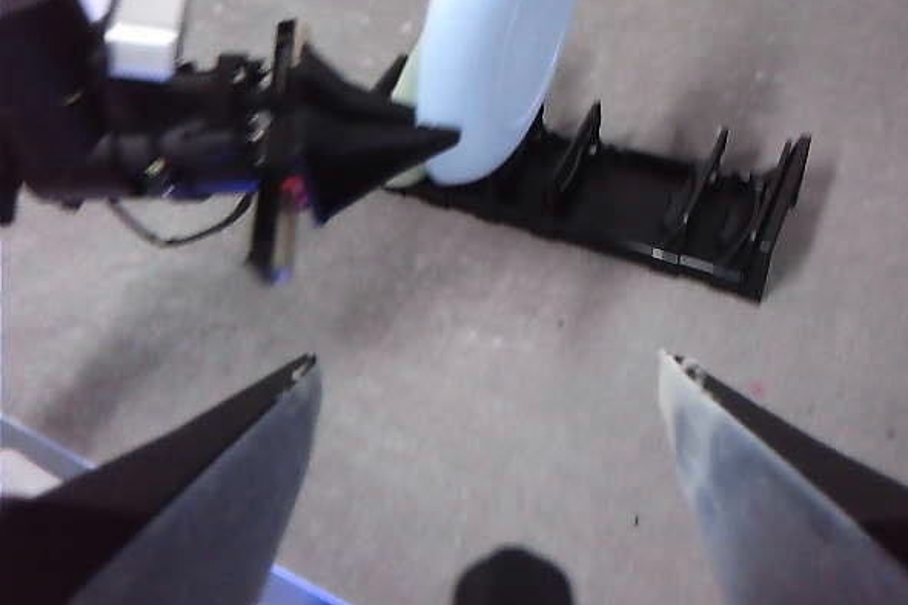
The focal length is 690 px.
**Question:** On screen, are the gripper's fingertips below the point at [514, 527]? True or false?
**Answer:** False.

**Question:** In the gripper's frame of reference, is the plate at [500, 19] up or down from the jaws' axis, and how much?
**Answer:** Move 48 millimeters up.

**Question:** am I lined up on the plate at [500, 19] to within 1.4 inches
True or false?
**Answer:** false

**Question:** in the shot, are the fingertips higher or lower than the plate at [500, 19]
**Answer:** In the shot, the fingertips appear lower than the plate at [500, 19].

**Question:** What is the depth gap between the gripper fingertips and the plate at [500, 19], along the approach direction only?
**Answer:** That'd be 280 millimeters.

